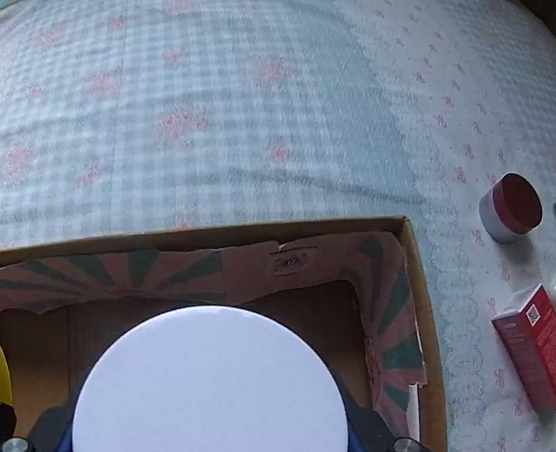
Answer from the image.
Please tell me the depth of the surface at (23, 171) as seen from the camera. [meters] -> Around 0.282 m.
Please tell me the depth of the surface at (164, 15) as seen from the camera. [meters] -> Around 0.373 m.
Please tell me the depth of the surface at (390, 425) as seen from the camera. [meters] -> Around 0.186 m.
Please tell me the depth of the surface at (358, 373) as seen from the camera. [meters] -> Around 0.237 m.
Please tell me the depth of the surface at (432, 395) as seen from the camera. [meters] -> Around 0.150 m.
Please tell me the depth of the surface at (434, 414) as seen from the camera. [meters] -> Around 0.147 m.
